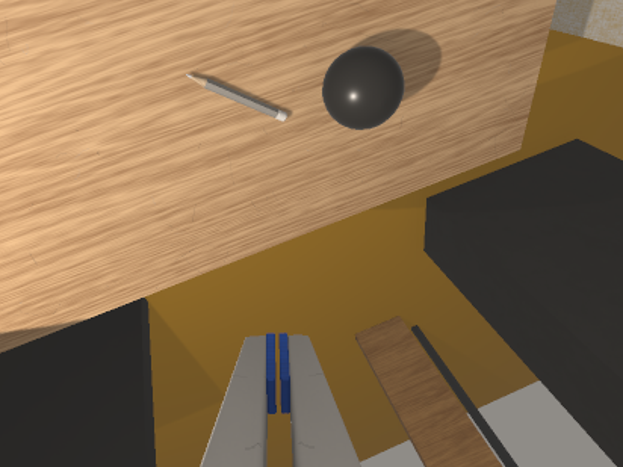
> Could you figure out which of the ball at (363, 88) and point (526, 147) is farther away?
point (526, 147)
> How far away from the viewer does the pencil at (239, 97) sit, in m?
0.279 m
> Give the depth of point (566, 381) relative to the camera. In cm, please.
144.4 cm
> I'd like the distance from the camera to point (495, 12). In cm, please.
32.7 cm
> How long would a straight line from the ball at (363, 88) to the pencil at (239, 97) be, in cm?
9.4 cm
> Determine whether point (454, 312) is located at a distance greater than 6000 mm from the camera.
no
